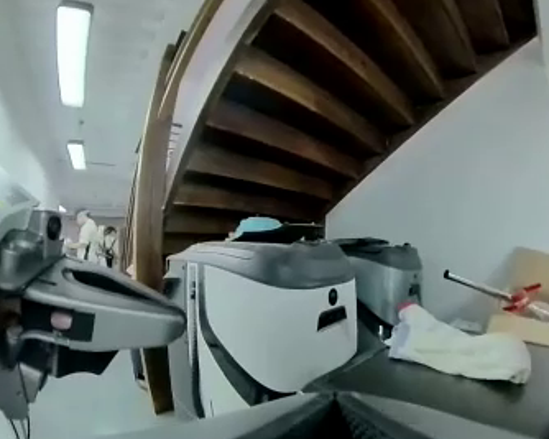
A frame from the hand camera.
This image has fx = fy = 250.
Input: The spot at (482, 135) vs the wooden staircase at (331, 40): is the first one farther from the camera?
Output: Yes
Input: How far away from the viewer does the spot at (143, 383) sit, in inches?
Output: 60.8in
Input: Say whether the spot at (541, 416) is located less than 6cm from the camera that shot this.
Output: No
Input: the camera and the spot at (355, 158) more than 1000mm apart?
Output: Yes
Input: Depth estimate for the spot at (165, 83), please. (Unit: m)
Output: 1.525m
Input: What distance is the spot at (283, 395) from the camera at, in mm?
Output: 560mm
